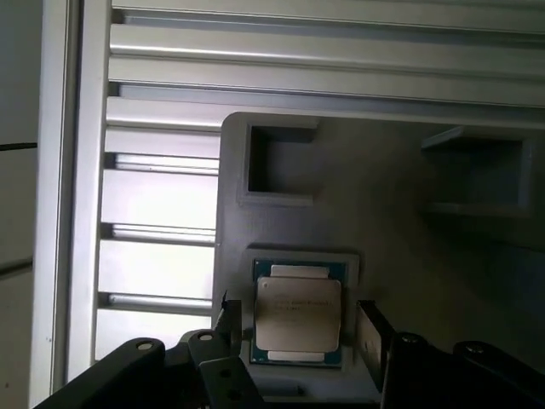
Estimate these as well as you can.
- pixel (486, 49) depth (from camera): 18.2 cm
- the cpu at (298, 314) observed depth: 16.7 cm
- pixel (426, 22) distance to camera: 18.3 cm
- camera range to pixel (108, 212): 18.8 cm
- sensor-to-pixel (302, 176) distance: 18.0 cm
- pixel (302, 176) to pixel (450, 170) straight line: 7.9 cm
- the cpu at (298, 314)–pixel (108, 212) distance: 11.9 cm
